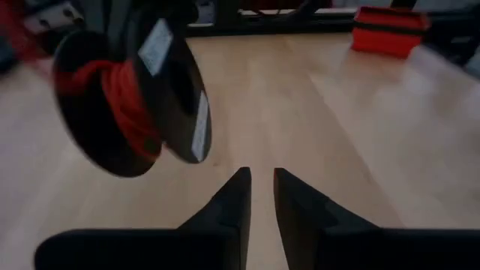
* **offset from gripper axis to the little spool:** 4.0 cm to the left and 4.6 cm up
